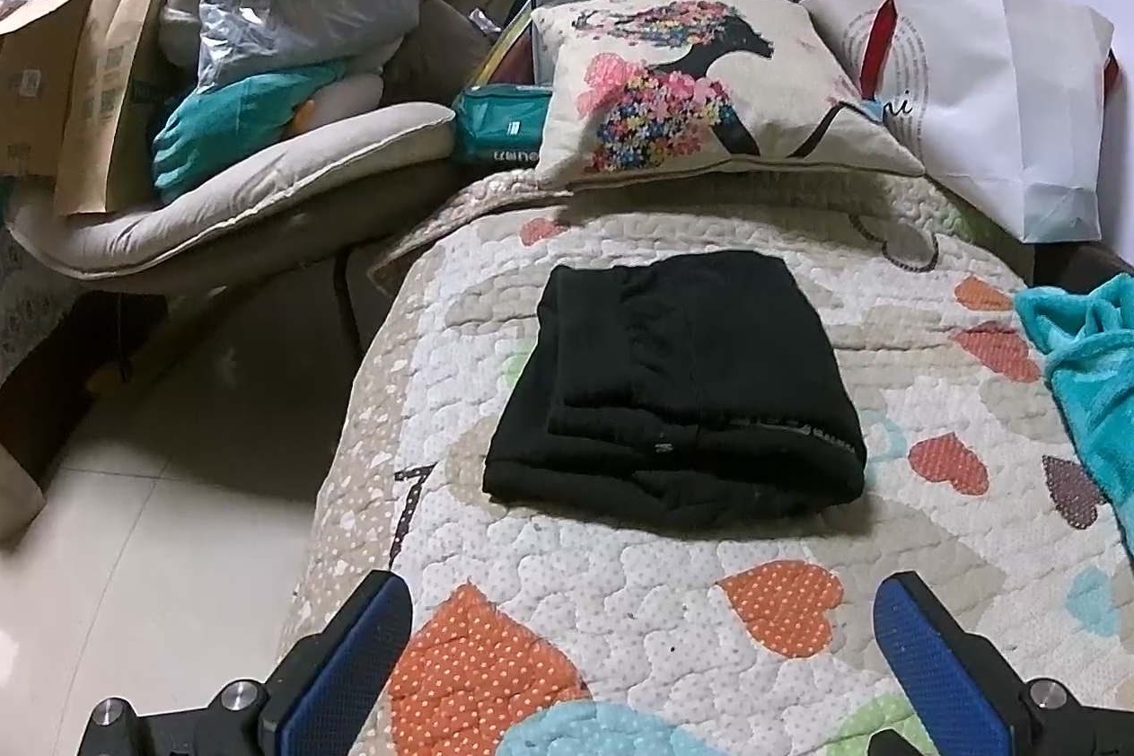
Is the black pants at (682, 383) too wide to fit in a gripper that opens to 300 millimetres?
no

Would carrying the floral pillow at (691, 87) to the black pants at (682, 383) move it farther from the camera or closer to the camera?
closer

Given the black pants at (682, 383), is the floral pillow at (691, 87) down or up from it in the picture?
up

